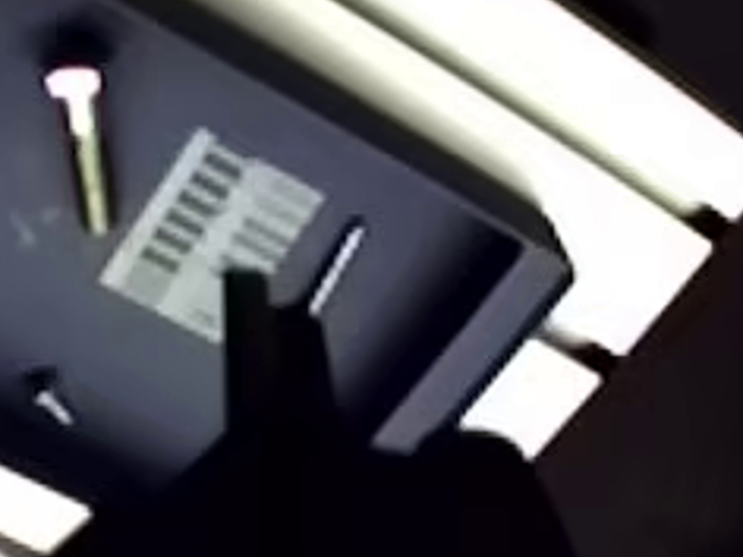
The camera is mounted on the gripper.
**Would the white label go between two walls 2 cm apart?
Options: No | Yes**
No

